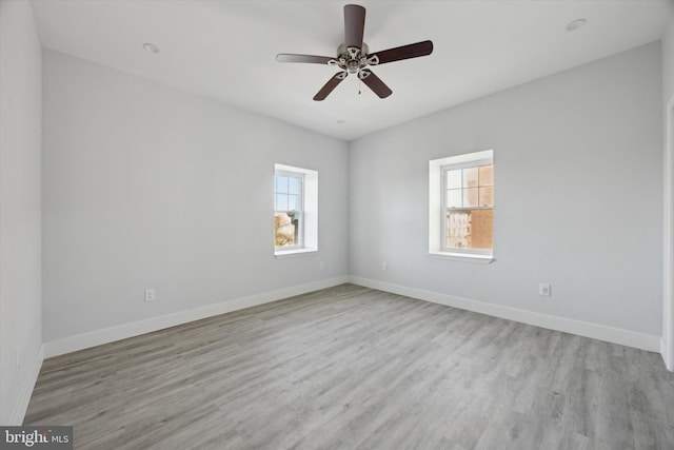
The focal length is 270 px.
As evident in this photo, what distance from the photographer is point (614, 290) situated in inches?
105

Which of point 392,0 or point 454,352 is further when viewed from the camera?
point 454,352

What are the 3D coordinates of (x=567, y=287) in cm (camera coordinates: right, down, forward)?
(247, 67, 293)

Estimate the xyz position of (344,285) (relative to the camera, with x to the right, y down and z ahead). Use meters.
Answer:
(0.15, 1.13, 5.16)

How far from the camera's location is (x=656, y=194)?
2488 millimetres

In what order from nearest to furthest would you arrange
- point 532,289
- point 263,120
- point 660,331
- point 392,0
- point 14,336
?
point 14,336
point 392,0
point 660,331
point 532,289
point 263,120

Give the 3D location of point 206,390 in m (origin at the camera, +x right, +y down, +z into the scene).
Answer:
(-0.94, 1.19, 1.96)

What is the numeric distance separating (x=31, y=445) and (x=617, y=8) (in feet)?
15.4

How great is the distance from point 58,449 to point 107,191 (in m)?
2.17

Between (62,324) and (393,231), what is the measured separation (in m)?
4.13

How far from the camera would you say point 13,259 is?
1.59 m

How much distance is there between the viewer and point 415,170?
4.30 m

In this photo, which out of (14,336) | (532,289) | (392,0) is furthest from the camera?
(532,289)

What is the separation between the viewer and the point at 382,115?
4.07m

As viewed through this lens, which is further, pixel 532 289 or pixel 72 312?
pixel 532 289

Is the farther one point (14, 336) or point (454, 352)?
point (454, 352)

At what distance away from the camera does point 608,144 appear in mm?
2703

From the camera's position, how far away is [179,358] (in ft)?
7.93

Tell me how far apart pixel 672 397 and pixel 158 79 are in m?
5.21

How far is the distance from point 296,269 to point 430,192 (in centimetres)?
243

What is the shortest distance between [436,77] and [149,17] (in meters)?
2.69

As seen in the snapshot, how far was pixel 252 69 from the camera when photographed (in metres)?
2.81

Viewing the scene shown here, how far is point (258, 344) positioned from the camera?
2.70m
